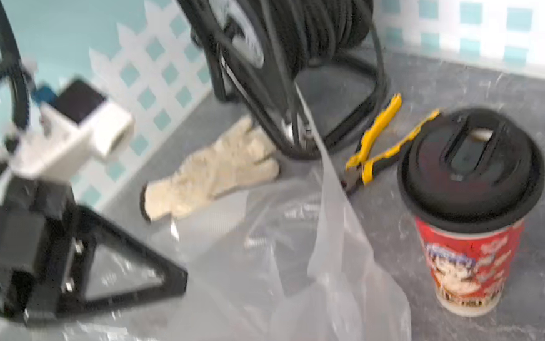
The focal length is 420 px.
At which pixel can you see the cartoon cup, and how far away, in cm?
[467, 248], 27.8 cm

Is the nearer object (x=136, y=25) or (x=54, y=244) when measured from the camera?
(x=54, y=244)

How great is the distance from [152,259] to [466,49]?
1.768 feet

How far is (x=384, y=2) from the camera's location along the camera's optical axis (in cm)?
65.9

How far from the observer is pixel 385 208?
1.589ft

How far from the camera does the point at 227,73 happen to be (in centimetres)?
53.4

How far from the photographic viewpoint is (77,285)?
24.1cm

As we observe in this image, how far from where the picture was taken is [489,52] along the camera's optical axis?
59.2 centimetres

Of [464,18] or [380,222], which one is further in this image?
[464,18]

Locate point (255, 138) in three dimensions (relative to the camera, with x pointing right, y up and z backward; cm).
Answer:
(-2.4, 4.1, -62.4)

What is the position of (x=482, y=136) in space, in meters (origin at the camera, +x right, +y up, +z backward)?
(0.141, 0.020, -0.281)

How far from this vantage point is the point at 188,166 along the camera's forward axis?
64.3 cm

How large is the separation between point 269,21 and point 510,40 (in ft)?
1.116

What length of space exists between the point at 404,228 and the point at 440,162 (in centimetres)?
20.0

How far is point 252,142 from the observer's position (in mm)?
620

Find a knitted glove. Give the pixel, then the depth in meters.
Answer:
(209,176), 0.614 meters

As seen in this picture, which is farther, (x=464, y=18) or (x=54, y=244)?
(x=464, y=18)

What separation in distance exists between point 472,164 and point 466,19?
388mm

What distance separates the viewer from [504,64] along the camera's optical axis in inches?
22.63
